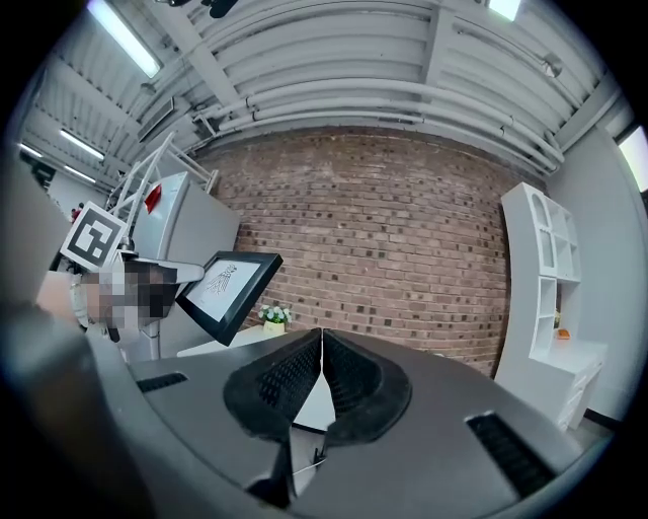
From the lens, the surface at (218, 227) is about eighty-seven centimetres away.
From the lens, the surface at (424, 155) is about ninety-seven centimetres away.
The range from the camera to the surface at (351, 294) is ninety-one centimetres.
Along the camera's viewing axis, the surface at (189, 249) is sixty-eight centimetres out.
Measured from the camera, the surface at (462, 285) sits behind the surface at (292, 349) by seventy-one centimetres.
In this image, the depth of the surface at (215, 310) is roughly fifteen centimetres.
